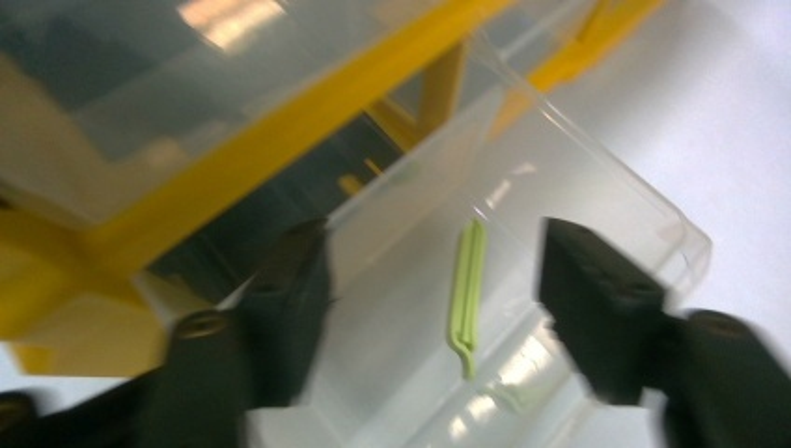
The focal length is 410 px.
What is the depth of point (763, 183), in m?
0.235
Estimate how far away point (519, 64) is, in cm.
21.2
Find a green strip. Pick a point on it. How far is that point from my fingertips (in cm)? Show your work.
Where the fingertips would meet: pixel (430, 251), depth ≈ 11.4 cm
Green strip: pixel (469, 290), depth ≈ 17.4 cm
Ahead = object depth - fingertip depth = 17.4 - 11.4 = 6.0 cm
Right of the fingertips ≈ 2.2 cm
Down from the fingertips ≈ 2.1 cm
Total distance = √(ahead² + right² + down²) = √(6.0² + 2.2² + 2.1²) = 6.7 cm
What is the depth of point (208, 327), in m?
0.065
